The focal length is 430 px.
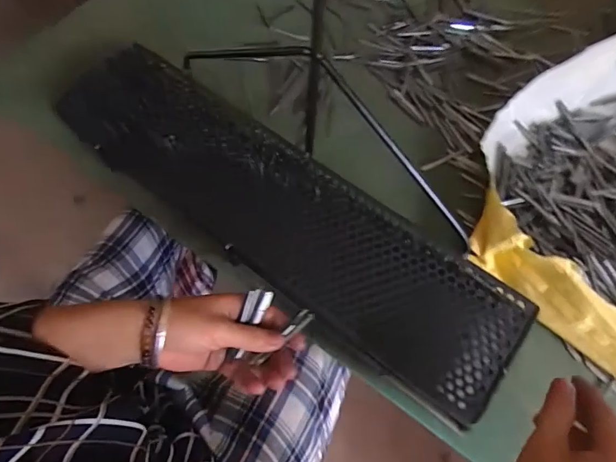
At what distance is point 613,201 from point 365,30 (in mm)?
437

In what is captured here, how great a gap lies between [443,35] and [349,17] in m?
0.155

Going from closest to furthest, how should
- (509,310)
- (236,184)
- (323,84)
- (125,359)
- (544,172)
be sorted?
1. (125,359)
2. (509,310)
3. (236,184)
4. (544,172)
5. (323,84)

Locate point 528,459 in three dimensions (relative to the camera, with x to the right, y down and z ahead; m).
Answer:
(0.159, 0.165, 0.310)

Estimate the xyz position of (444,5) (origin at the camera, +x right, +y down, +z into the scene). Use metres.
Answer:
(0.231, -0.383, 0.727)

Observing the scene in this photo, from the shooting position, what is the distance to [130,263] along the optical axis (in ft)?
1.987

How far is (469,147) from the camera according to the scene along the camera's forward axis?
605 mm

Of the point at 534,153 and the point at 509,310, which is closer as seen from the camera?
the point at 509,310

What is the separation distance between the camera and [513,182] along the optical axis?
1.792ft

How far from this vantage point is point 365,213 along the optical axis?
1.535 feet

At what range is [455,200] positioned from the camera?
57.6 centimetres

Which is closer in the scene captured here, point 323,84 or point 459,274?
point 459,274

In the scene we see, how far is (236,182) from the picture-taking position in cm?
50.7

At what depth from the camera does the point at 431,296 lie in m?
0.450

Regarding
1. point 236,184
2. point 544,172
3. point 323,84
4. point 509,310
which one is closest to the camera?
point 509,310

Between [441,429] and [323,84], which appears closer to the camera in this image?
[441,429]

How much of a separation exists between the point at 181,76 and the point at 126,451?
441 mm

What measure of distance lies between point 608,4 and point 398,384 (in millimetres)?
731

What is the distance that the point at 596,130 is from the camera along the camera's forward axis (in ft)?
2.008

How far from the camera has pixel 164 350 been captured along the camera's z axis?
355 mm

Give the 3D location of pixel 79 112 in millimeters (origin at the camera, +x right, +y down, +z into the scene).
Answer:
(-303, -157, 562)

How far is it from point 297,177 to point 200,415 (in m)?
0.283

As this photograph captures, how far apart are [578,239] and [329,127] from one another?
13.61 inches
